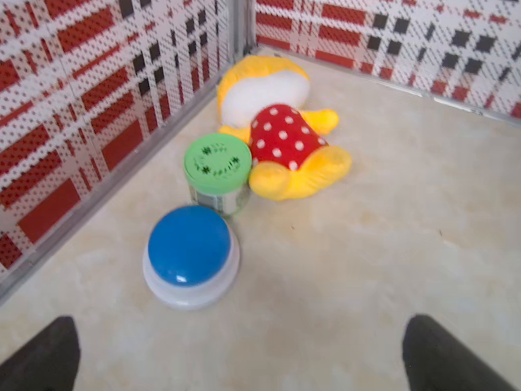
From the wrist camera, does the small green-lidded jar at (217,165) show up left or right of the gripper?
Left

How far forward, along the gripper's axis, is the small green-lidded jar at (217,165) from the tips of the jaws? In centimeters, please.
Approx. 22.4 centimetres

